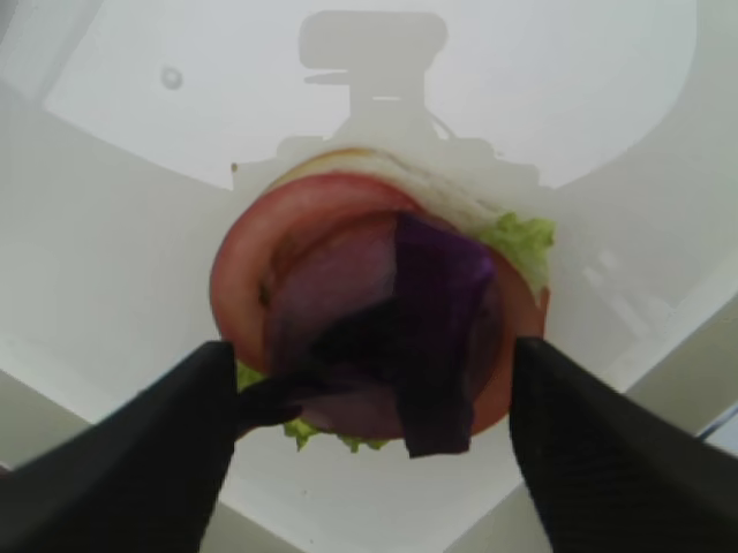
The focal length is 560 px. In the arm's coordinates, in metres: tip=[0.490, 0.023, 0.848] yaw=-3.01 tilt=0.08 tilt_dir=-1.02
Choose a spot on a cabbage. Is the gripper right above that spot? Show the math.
Cabbage: at (427, 334)
Going straight down, the gripper lands at: (375, 361)
Gap right in the image ≈ 0.011 m
Gap up in the image ≈ 0.008 m
Image right, in the arm's axes = (cos(yaw), sin(yaw)) = (cos(-3.01), sin(-3.01)) = (-0.991, -0.131)
Image up, in the arm's axes = (-sin(yaw), cos(yaw)) = (0.131, -0.991)
Move = gap right × image right + gap up × image up = 0.011 × (-0.991, -0.131) + 0.008 × (0.131, -0.991) = (-0.010, -0.009) m
New position = tip + move = (0.490, 0.023) + (-0.010, -0.009) = (0.480, 0.014) m
Distance to move = √((-0.010)² + (-0.009)²) = 0.013 m
Lined up (within 0.02 m)? 0.013 < 0.02, so yes
